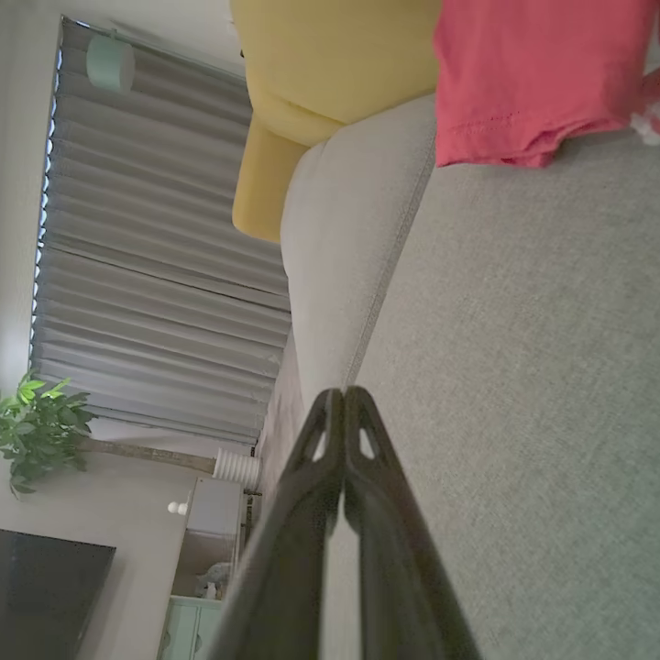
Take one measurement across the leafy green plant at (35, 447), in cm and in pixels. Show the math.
Physical size ≈ 77.6 cm
Opposite edges: (26, 493), (48, 384)
Size in the image = √((48 − 26)² + (493 − 384)²) = 111 px
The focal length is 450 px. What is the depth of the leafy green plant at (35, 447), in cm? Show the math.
Depth = focal length × physical size / size in the image = 450 × 77.6 / 111 = 314.6 cm
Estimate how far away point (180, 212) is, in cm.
346.3
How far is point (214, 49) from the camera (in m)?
2.48
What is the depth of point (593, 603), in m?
0.14
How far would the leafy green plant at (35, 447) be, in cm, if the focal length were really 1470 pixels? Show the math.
Depth = focal length × physical size / size in the image = 1470 × 77.6 / 111 = 1027.7 cm
